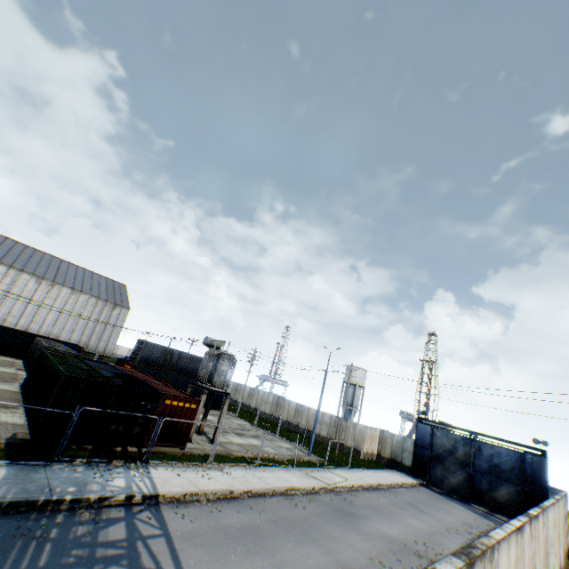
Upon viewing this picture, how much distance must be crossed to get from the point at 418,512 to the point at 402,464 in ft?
46.6

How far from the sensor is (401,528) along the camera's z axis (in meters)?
15.6

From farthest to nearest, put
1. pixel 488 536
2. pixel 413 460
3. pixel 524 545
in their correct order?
pixel 413 460
pixel 524 545
pixel 488 536

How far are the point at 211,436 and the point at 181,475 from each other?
31.6 ft

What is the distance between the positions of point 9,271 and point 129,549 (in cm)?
5416

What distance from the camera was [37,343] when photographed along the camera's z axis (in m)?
31.5

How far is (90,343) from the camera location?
50156mm

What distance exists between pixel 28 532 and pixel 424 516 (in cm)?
2141

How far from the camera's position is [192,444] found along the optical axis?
1934 centimetres

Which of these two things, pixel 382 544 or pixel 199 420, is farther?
pixel 199 420

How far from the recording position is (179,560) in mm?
8312

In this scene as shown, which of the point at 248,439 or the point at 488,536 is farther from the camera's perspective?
the point at 248,439

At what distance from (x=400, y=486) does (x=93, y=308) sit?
54156mm

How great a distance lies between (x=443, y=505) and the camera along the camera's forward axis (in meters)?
23.1

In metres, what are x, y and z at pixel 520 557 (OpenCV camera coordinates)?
(6.39, 7.41, 7.71)

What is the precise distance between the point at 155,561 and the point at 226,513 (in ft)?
14.3

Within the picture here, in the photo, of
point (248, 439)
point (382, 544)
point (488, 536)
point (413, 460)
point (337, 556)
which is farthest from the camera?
point (413, 460)

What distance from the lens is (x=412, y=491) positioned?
24.9 meters

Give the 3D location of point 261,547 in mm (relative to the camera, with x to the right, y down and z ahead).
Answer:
(-809, 9379, 10156)

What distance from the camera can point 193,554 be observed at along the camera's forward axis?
345 inches

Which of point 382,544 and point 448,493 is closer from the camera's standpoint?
point 382,544

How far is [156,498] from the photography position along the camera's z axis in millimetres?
11383

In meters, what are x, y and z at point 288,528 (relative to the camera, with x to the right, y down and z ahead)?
(0.17, 10.34, 12.05)
